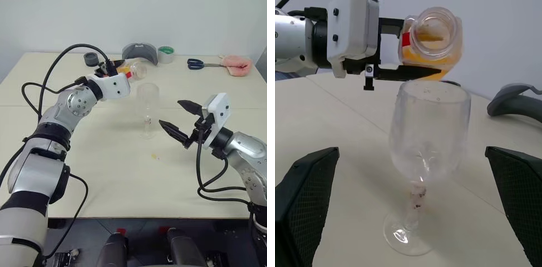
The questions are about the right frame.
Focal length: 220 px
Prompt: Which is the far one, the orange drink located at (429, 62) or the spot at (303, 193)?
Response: Farther: the orange drink located at (429, 62)

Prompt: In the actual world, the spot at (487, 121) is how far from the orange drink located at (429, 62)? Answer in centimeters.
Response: Just about 38.6 centimeters.

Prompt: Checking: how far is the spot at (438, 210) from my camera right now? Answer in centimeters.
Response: Estimated at 29.3 centimeters.

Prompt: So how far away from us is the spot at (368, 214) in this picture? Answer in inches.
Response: The spot at (368, 214) sits about 10.7 inches away.

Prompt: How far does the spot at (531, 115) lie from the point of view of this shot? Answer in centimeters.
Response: About 53.1 centimeters from the camera.

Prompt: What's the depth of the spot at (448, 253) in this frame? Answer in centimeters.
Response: Its depth is about 24.6 centimeters.

